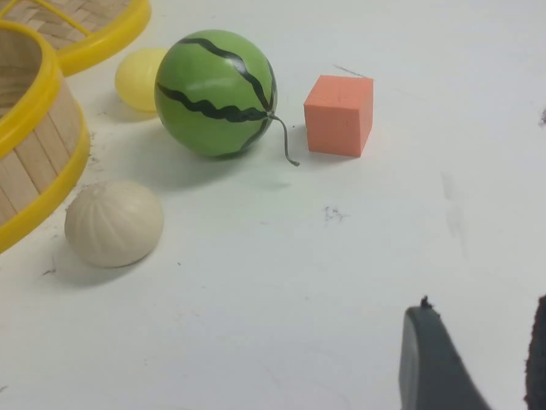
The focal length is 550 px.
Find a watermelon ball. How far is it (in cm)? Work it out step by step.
Position in the image: (215, 85)
Edges: (198, 31), (232, 154)
Size in pixels = sqrt((232 - 198)^2 + (154 - 31)^2) = 128 px
True size ≈ 7.6 cm
Distance = focal length * true size / size in pixels = 550 * 7.6 / 128 = 32.7 cm
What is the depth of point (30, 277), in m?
0.317
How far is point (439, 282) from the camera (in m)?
0.275
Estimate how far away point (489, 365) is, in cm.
24.1
